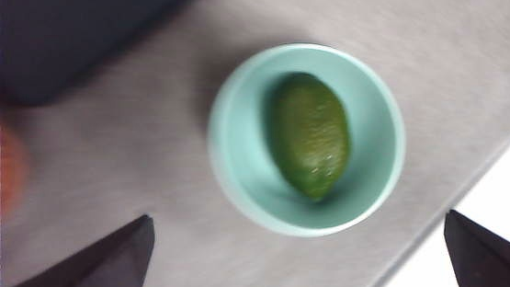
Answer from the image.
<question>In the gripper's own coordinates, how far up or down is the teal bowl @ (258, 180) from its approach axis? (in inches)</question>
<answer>2.8 inches down</answer>
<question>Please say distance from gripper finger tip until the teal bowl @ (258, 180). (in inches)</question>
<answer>approximately 7.0 inches</answer>
